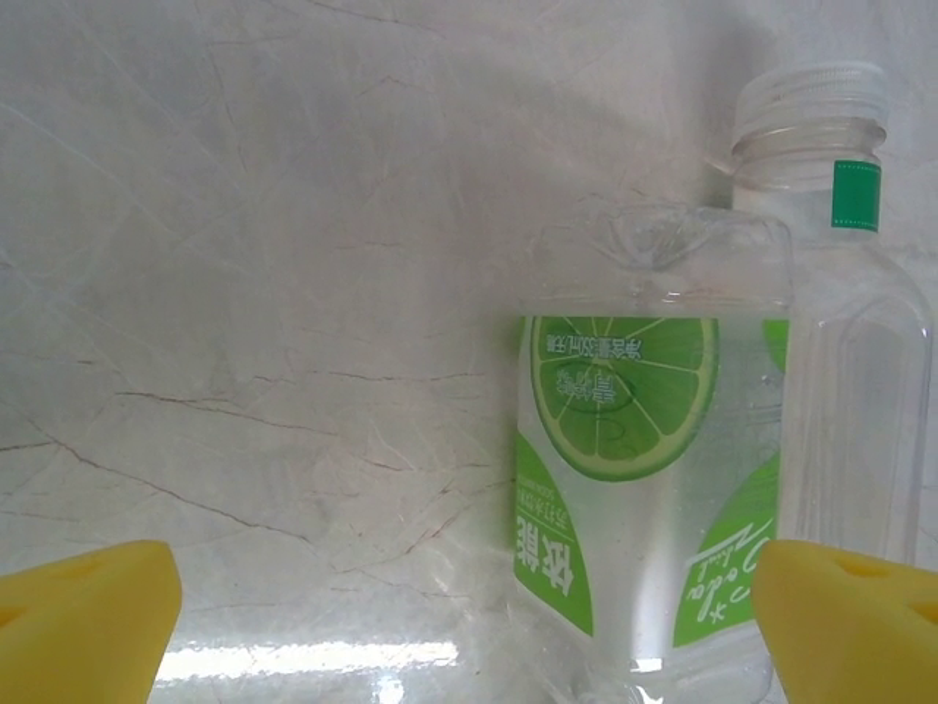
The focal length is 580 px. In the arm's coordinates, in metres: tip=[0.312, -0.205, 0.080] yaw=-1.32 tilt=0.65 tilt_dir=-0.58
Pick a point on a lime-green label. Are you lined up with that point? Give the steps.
Lime-green label: pixel (645, 468)
Where the gripper would land if lowered straight down: (345, 487)
Offset right in the picture ~ 0.047 m
Offset up in the picture ~ 0.010 m
Picture right, in the arm's axes = (cos(yaw), sin(yaw)) = (cos(-1.32), sin(-1.32)) = (0.248, -0.969)
Picture up, in the arm's axes = (-sin(yaw), cos(yaw)) = (0.969, 0.248)
Move = offset right * picture right + offset up * picture up = 0.047 * (0.248, -0.969) + 0.010 * (0.969, 0.248) = (0.021, -0.043) m
New position = tip + move = (0.312, -0.205) + (0.021, -0.043) = (0.333, -0.248) m
Length of the move = sqrt(0.021**2 + (-0.043)**2) = 0.048 m
Lined up (within 0.02 m)? 0.048 >= 0.02, so no
